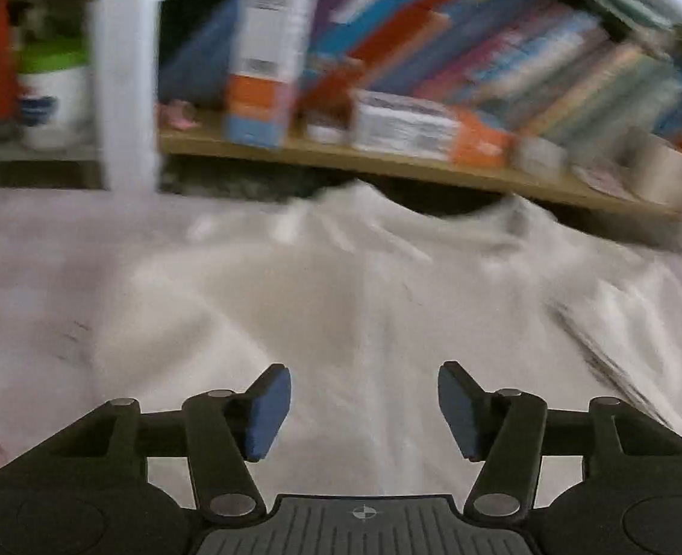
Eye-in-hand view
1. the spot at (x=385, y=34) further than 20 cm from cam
Yes
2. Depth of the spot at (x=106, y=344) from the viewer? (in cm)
21.5 cm
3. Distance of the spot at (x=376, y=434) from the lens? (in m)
0.210 m
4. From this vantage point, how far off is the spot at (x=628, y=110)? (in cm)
41.2 cm
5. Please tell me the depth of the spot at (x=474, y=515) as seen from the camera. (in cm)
5.8 cm
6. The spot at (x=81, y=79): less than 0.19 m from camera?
No
